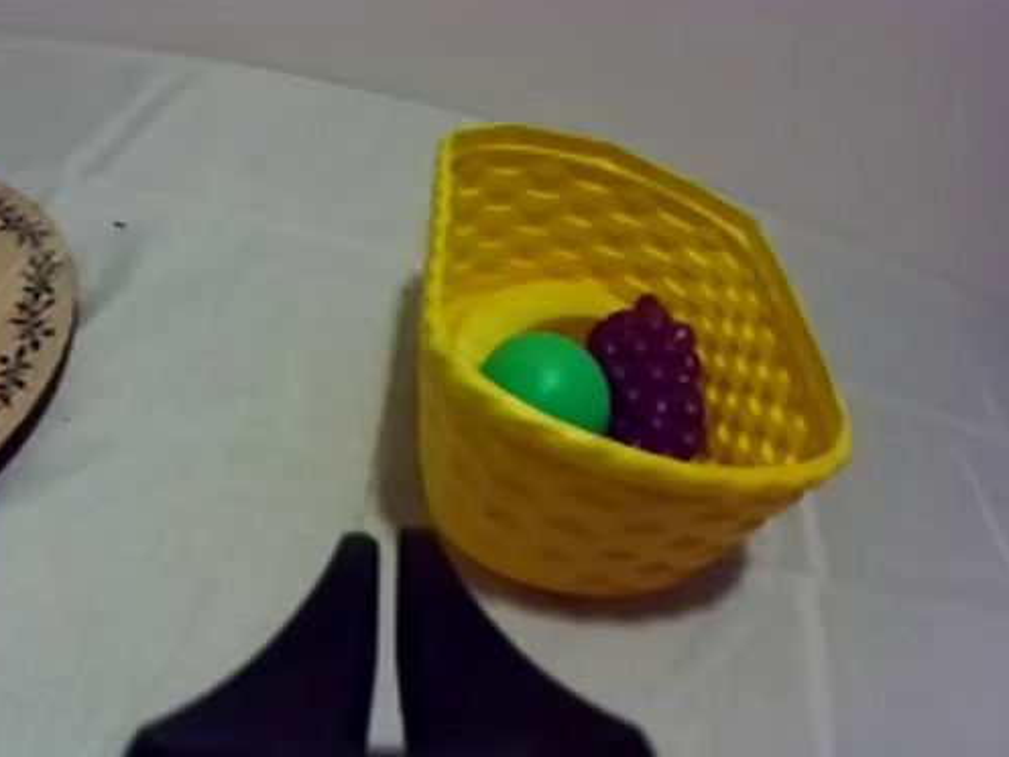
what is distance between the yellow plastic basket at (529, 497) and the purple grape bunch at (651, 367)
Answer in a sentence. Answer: As the crow flies, the yellow plastic basket at (529, 497) to the purple grape bunch at (651, 367) is 5 inches.
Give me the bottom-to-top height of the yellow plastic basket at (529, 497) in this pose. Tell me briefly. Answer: The yellow plastic basket at (529, 497) stands 4 inches high.
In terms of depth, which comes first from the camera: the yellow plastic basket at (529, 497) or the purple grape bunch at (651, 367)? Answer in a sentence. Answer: Comparing how far the yellow plastic basket at (529, 497) and the purple grape bunch at (651, 367) are from the camera, the nearer is the yellow plastic basket.
